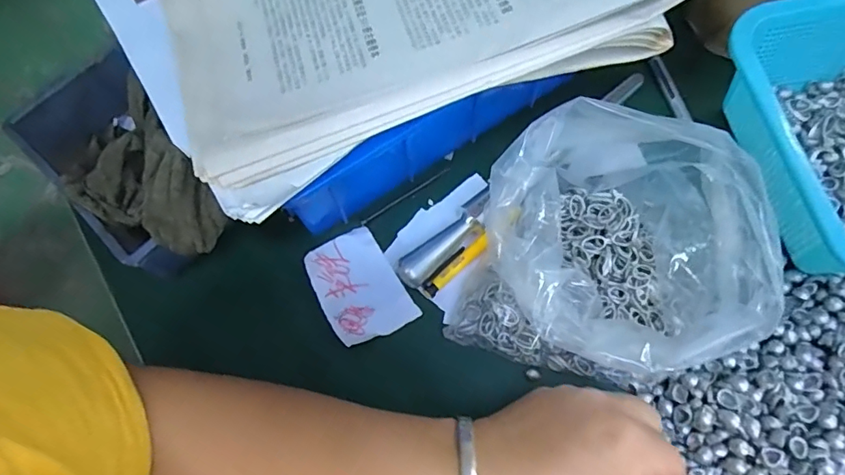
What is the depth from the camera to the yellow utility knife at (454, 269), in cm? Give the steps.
Edge pixels: (425, 295), (487, 238)
True size across the view ≈ 5.7 cm
Size in pixels = sqrt((487 - 425)^2 + (295 - 238)^2) = 84 px
Focal length ≈ 500 px
Depth = focal length * true size / size in pixels = 500 * 5.7 / 84 = 33.9 cm
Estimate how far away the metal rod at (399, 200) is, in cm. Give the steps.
Edge pixels: (359, 225), (450, 168)
True size across the view ≈ 7.7 cm
Size in pixels = sqrt((450 - 359)^2 + (225 - 168)^2) = 107 px
Depth = focal length * true size / size in pixels = 500 * 7.7 / 107 = 36.0 cm
